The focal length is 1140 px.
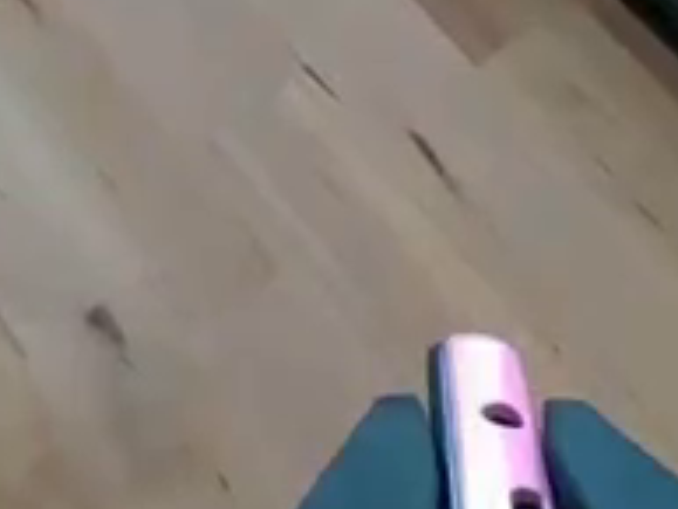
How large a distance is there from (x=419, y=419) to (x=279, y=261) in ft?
0.87

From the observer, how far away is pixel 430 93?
1.268ft

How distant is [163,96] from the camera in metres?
0.40

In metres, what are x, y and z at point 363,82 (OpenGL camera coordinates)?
(0.009, 0.059, -0.390)

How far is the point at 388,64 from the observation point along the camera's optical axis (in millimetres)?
393

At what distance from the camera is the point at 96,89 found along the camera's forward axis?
399 mm

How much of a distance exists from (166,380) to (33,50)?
0.14 m

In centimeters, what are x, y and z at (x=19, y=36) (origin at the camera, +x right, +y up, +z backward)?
(-11.2, 7.7, -41.1)

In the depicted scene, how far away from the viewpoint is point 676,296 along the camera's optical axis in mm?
347

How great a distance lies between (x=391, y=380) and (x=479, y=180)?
7.4cm

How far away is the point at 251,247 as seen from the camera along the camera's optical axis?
1.209ft

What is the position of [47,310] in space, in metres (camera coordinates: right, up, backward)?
(-0.091, -0.018, -0.366)

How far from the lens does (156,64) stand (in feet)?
1.31

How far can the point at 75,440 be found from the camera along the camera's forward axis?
0.35m

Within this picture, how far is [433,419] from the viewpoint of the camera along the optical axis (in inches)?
3.91
